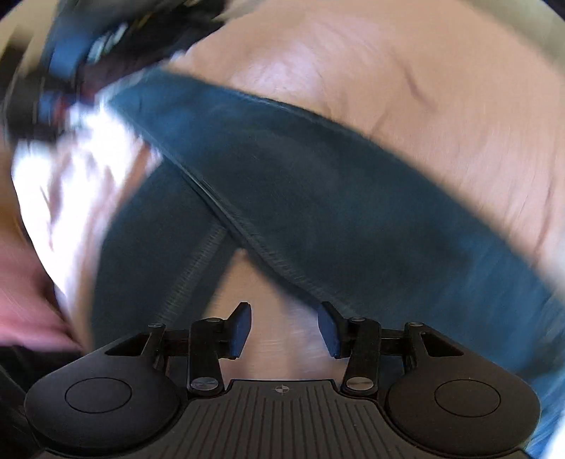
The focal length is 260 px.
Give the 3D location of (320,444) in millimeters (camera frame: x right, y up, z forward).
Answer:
(6, -37, 39)

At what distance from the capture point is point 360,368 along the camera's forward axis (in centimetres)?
6.4

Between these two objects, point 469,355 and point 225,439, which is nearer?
point 225,439

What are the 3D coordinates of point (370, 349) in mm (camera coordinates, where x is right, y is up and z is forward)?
(26, -31, 73)

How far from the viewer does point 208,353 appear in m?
0.072

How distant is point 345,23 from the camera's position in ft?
1.019

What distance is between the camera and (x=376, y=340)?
78 mm

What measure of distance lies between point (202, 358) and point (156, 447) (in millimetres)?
34

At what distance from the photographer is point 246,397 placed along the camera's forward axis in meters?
0.052

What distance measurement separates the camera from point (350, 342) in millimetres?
86

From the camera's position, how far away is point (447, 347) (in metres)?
0.069

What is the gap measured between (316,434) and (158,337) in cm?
5.9

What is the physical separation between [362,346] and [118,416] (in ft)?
0.229

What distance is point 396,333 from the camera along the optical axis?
85 mm

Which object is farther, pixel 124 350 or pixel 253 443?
pixel 124 350

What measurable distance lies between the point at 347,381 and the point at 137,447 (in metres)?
0.051
